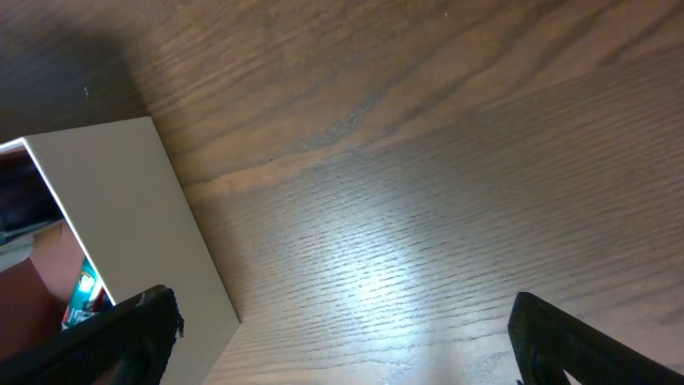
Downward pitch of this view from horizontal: 69°
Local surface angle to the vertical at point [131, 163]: 1°
